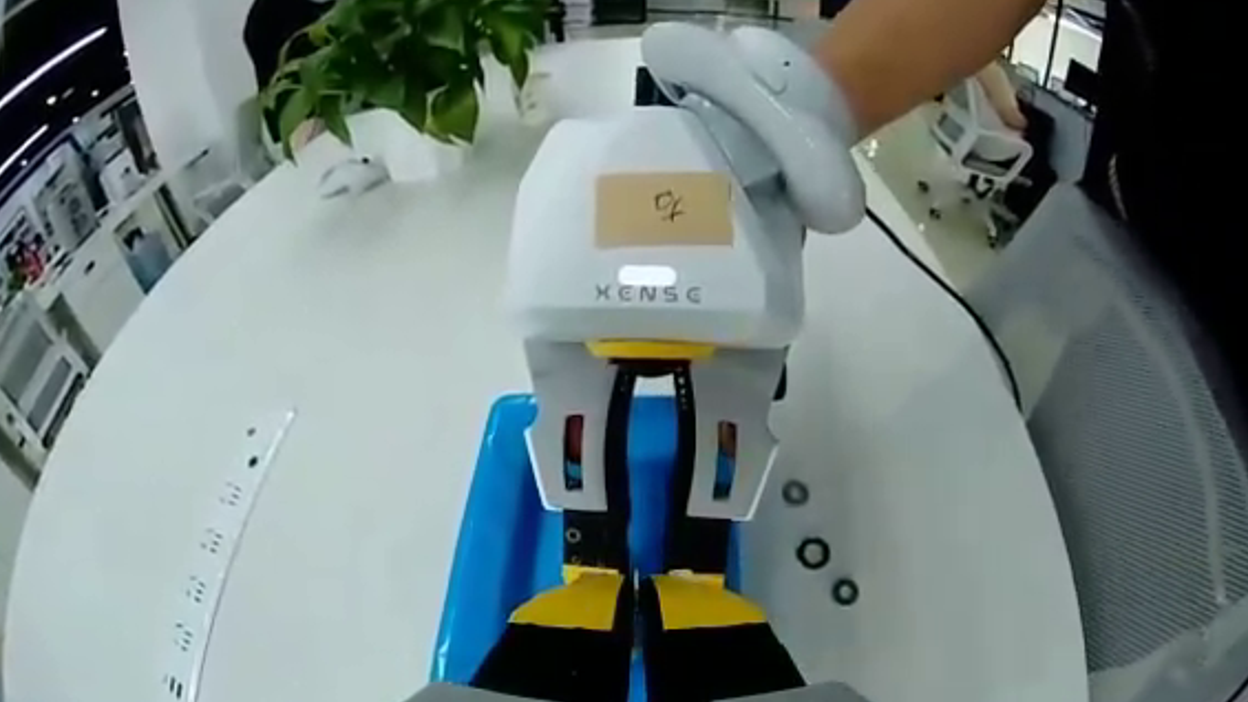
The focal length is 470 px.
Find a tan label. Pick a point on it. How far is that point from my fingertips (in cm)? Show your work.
Where the fingertips would meet: pixel (643, 581), depth ~ 11.6 cm
Tan label: pixel (641, 208), depth ~ 8.5 cm
Forward = object depth - fingertip depth = 8.5 - 11.6 = -3.1 cm
Right of the fingertips ~ -0.1 cm
Down from the fingertips ~ -8.8 cm
Straight-line distance = sqrt(forward**2 + right**2 + down**2) = sqrt((-3.1)**2 + (-0.1)**2 + (-8.8)**2) = 9.3 cm
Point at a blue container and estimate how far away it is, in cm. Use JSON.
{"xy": [509, 557], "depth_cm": 22.0}
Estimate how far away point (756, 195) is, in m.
0.095
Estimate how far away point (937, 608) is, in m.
0.188
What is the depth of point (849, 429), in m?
0.274
